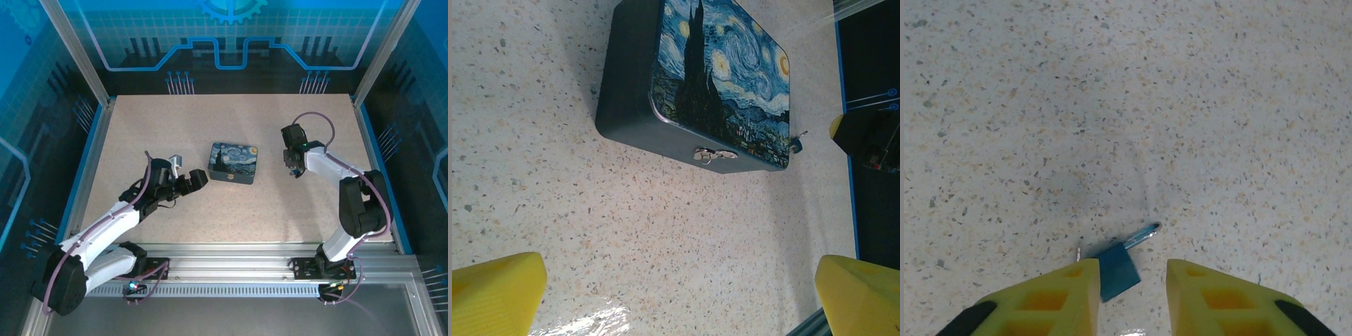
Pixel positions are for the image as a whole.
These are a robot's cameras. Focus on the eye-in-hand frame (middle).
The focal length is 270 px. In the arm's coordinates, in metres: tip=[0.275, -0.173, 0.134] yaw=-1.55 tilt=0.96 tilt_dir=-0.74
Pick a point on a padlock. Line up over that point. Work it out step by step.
Padlock: at (714, 154)
Where the gripper would land: (550, 240)
Offset right in the picture ≈ 0.107 m
Offset up in the picture ≈ 0.066 m
Picture right, in the arm's axes = (cos(yaw), sin(yaw)) = (cos(-1.55), sin(-1.55)) = (0.021, -1.000)
Picture up, in the arm's axes = (-sin(yaw), cos(yaw)) = (1.000, 0.021)
Move = offset right × picture right + offset up × picture up = 0.107 × (0.021, -1.000) + 0.066 × (1.000, 0.021) = (0.068, -0.106) m
Goal = tip + move = (0.275, -0.173) + (0.068, -0.106) = (0.343, -0.279) m
Length of the move = √(0.068² + (-0.106)²) = 0.126 m
Lined up before the move (within 0.02 m)? 0.126 ≥ 0.02, so no
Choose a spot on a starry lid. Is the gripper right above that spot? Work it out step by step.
Starry lid: at (726, 77)
Where the gripper would land: (550, 240)
Offset right in the picture ≈ 0.093 m
Offset up in the picture ≈ 0.121 m
Picture right, in the arm's axes = (cos(yaw), sin(yaw)) = (cos(-1.55), sin(-1.55)) = (0.021, -1.000)
Picture up, in the arm's axes = (-sin(yaw), cos(yaw)) = (1.000, 0.021)
Move = offset right × picture right + offset up × picture up = 0.093 × (0.021, -1.000) + 0.121 × (1.000, 0.021) = (0.123, -0.090) m
Goal = tip + move = (0.275, -0.173) + (0.123, -0.090) = (0.398, -0.263) m
Length of the move = √(0.123² + (-0.090)²) = 0.152 m
Lined up (within 0.02 m)? 0.152 ≥ 0.02, so no
